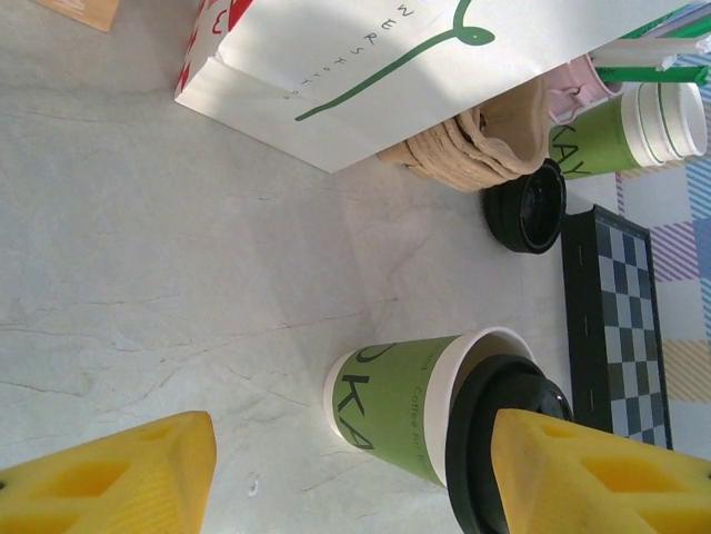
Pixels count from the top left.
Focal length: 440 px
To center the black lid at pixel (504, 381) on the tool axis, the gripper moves 7.0cm right and 5.9cm down.
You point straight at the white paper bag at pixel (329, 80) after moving 1.0cm left and 6.2cm up.
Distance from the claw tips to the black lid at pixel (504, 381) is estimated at 12.5cm.
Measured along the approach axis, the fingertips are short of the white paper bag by 16.0cm.
